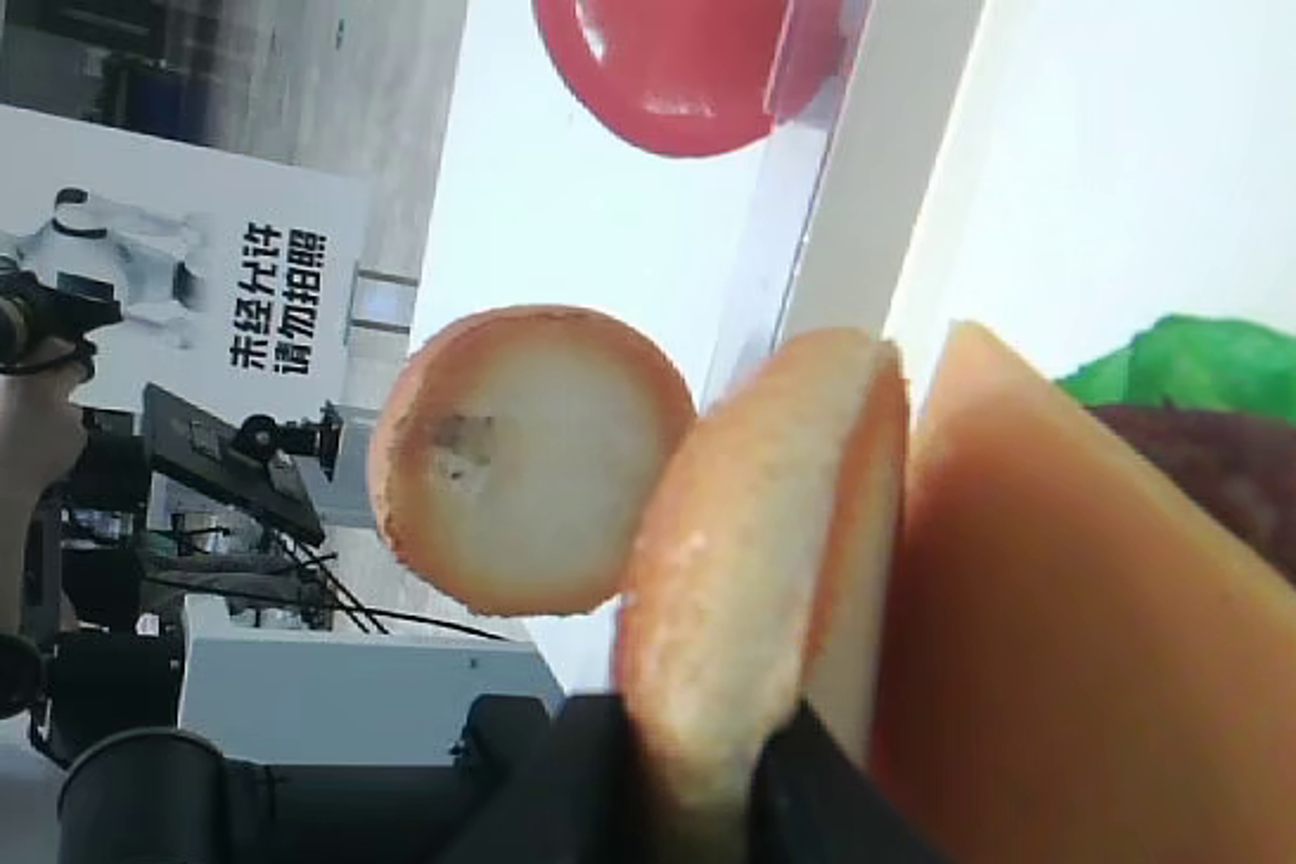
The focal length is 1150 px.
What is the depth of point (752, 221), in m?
0.305
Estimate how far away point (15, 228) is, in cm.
239.0
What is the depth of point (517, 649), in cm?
97.8
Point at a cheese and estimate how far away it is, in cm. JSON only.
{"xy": [1131, 732], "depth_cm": 12.3}
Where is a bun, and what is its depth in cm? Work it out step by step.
Pixel: (529, 432)
Opposite edges: (456, 597), (585, 310)
Apparent size = √((585 - 456)² + (597 - 310)²) = 315 px
True size ≈ 8.9 cm
Depth = focal length × true size / apparent size = 1150 × 8.9 / 315 = 32.5 cm
